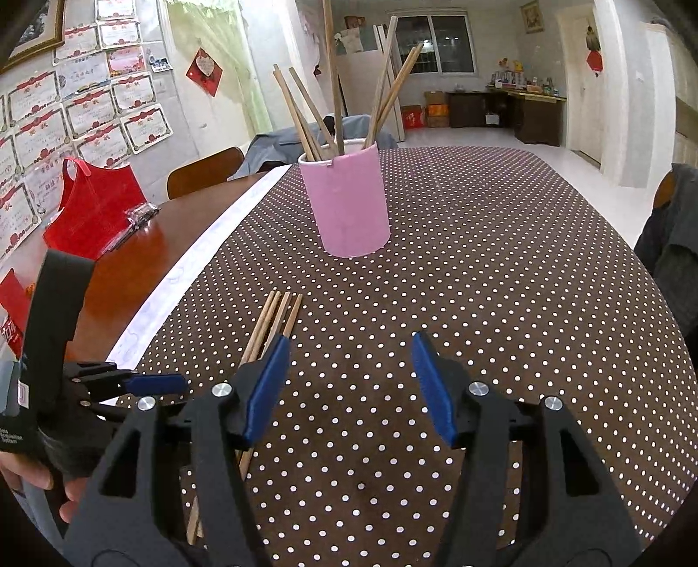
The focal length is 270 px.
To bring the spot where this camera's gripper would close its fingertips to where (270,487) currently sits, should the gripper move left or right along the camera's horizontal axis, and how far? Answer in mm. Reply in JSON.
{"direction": "left", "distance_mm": 50}

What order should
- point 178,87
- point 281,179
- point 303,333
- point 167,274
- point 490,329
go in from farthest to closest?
point 178,87, point 281,179, point 167,274, point 303,333, point 490,329

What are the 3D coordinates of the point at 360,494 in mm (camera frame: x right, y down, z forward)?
(7, 129, 116)

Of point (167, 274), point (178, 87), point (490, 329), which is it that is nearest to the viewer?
point (490, 329)

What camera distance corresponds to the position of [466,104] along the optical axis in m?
3.331

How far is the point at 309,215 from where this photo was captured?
397 millimetres

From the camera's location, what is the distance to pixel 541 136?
247.3 centimetres

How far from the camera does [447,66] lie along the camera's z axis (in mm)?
3264

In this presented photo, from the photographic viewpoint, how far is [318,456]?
0.461 feet

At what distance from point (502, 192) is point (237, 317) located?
1.307 ft

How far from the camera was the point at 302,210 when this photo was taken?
42.0 centimetres

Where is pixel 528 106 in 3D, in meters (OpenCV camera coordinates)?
(2.199, -2.026, 2.307)

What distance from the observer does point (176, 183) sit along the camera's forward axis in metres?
0.904

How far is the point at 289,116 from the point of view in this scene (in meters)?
2.014

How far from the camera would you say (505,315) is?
0.633 ft

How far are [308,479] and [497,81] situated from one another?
481.8cm

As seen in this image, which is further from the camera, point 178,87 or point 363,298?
point 178,87

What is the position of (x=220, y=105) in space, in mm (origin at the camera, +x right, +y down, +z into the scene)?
(-934, -1203, 1529)

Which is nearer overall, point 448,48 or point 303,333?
point 303,333

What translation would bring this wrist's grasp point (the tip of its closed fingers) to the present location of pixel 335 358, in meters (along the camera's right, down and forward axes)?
(-0.012, 0.030, 0.071)

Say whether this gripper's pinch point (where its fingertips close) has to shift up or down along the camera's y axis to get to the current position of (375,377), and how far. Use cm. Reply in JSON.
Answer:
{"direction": "down", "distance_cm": 3.8}

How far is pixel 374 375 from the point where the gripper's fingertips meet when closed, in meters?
0.066

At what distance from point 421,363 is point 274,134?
83.8cm

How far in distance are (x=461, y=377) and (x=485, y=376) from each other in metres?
0.100

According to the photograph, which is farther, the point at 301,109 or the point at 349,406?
the point at 301,109

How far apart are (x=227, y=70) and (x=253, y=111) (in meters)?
0.452

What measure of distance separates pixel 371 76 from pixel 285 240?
136.28 inches
